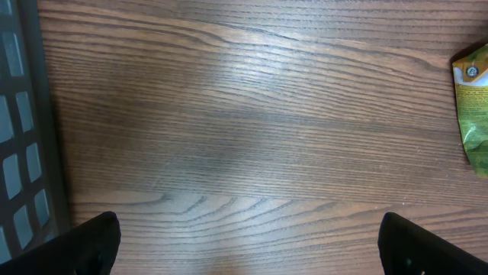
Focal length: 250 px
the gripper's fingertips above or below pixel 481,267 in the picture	Above
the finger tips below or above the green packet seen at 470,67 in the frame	Below
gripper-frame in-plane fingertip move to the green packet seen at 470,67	Right: 21.2cm, then up: 3.1cm
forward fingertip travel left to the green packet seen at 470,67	16.6cm
